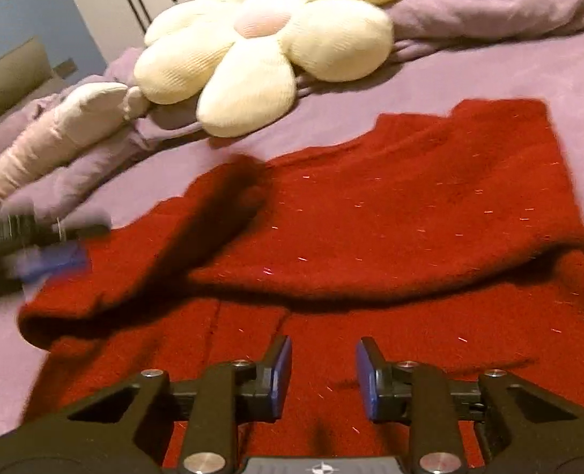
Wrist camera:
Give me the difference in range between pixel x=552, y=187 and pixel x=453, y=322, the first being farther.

about 3.1 cm

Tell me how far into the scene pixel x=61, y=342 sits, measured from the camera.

about 30.9 cm

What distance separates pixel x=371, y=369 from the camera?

about 10.0 cm

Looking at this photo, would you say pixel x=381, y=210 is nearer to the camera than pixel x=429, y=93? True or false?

true

